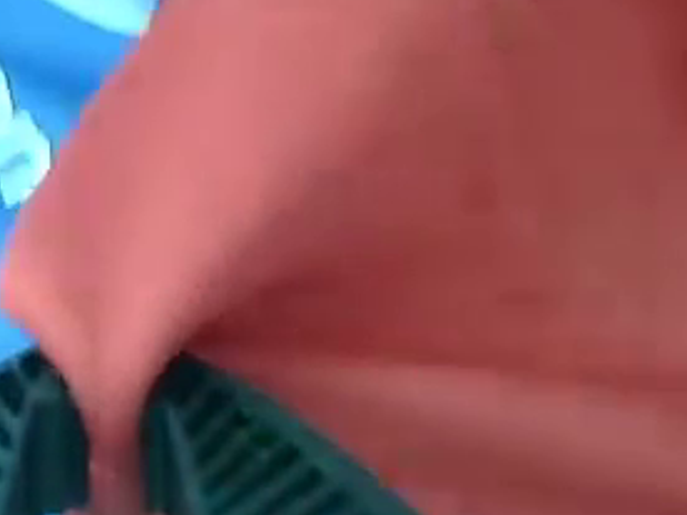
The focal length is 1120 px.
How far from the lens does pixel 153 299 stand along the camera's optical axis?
0.129 m

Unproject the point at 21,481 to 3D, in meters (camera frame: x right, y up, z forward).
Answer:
(-0.031, -0.022, 0.109)

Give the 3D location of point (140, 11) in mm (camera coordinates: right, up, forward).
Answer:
(-41, 50, 224)

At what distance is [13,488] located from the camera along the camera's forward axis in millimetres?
106

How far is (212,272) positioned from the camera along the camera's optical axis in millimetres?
134

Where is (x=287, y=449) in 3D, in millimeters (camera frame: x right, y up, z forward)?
(-6, -19, 112)

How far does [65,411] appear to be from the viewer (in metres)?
0.120

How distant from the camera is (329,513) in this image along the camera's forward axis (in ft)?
0.338

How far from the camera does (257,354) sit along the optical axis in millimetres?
150

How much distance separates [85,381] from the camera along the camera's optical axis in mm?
124

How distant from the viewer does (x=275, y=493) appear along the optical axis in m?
0.107

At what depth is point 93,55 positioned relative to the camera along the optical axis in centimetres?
22.3
